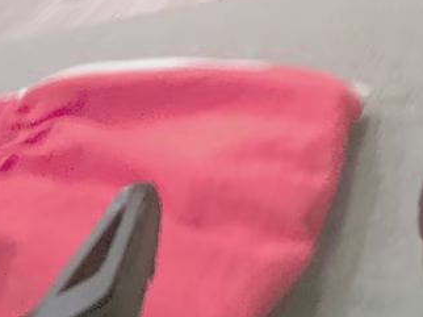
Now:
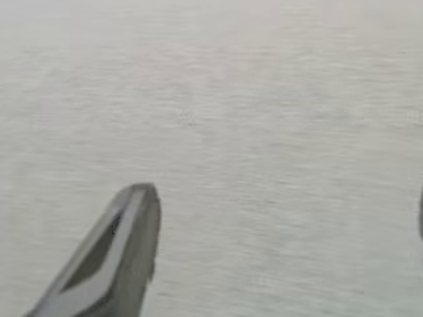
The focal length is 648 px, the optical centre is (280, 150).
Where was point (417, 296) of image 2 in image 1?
[413, 242]
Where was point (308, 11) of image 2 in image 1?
[296, 15]
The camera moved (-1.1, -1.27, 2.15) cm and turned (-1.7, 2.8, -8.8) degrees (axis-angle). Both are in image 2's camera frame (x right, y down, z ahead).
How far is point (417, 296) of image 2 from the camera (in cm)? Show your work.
Match in image 1: (413, 242)
Lens distortion: small
With the camera's turn undone = (413, 242) rotated by (1.7, -2.8, 8.8) degrees = (366, 238)
Disparity in y = 238 − 296 = -58 px
Pixels from centre = 238 − 150 = 88 px
Depth = (focal length × move down − pixels from centre × move ahead) ÷ disparity = (648 × (-1.27) − 88 × 2.15) ÷ (-58) = (-822.96 − 189.2) ÷ (-58) = -1012.16 ÷ (-58) = 17.5 cm
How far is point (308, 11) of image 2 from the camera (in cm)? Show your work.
Match in image 1: (296, 15)
Lens distortion: small
With the camera's turn undone = (296, 15) rotated by (1.7, -2.8, 8.8) degrees = (287, -3)
Disparity in x = 287 − 308 = -21 px
Pixels from centre = 287 − 280 = 7 px
Depth = (focal length × move right − pixels from centre × move ahead) ÷ disparity = (648 × (-1.1) − 7 × 2.15) ÷ (-21) = (-712.8 − 15.05) ÷ (-21) = -727.85 ÷ (-21) = 34.7 cm
